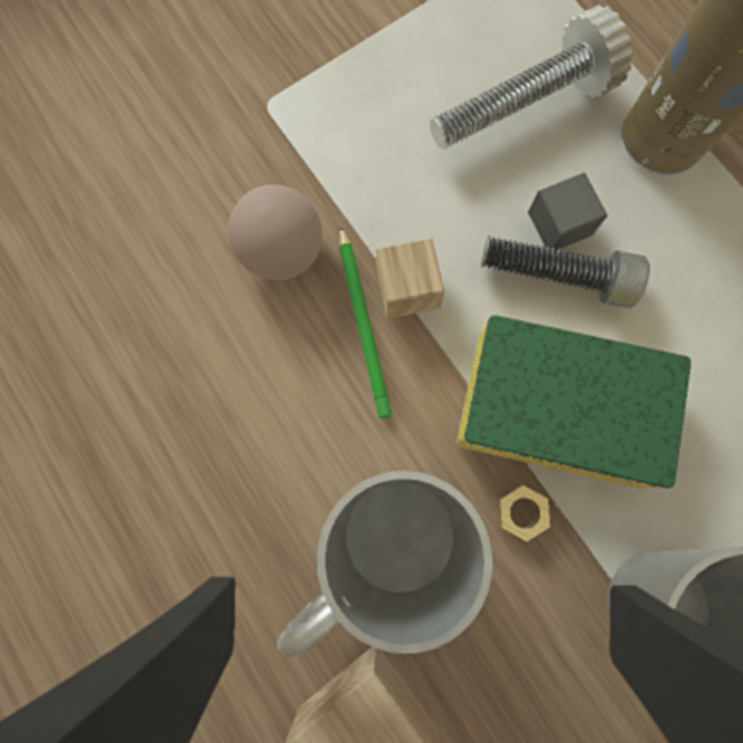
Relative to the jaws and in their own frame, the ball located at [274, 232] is 6.7 cm left, 13.4 cm up and 17.4 cm forward.
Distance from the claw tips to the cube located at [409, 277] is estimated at 21.8 cm.
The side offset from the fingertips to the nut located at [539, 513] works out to 7.6 cm right.
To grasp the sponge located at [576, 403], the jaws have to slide right.
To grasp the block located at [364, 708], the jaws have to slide left.
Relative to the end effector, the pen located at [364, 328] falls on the left.
